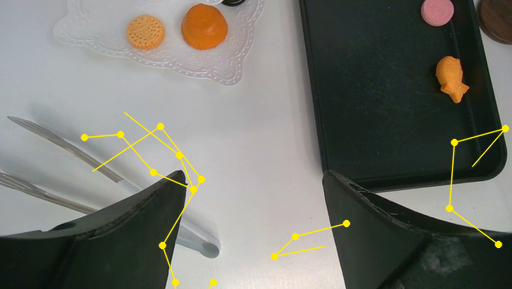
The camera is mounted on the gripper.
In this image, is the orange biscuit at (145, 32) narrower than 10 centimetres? yep
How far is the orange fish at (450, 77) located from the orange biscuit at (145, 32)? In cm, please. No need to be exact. 41
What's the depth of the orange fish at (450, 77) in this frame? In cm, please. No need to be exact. 35
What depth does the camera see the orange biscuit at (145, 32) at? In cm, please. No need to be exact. 34
